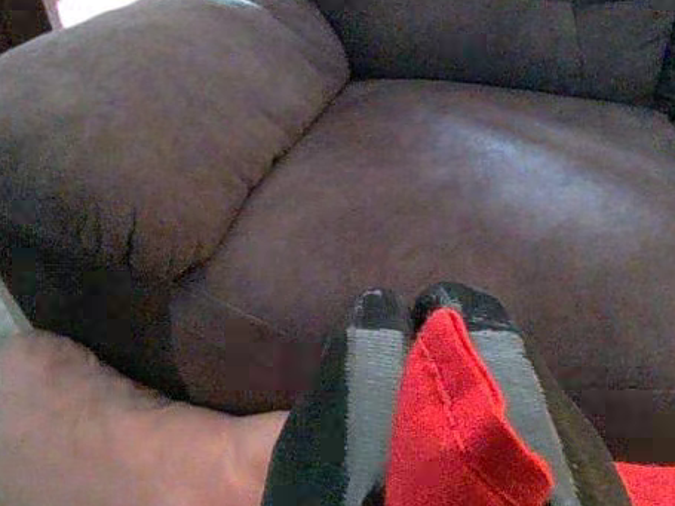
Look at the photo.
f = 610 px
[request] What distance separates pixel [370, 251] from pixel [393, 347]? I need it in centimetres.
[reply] Approximately 47 cm
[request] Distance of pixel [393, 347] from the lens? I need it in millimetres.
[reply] Approximately 71 mm
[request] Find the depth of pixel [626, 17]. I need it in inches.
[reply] Approximately 30 in
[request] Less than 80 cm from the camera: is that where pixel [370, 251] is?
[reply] Yes
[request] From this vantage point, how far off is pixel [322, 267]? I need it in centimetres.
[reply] Approximately 54 cm
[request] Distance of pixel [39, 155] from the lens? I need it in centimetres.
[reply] Approximately 49 cm
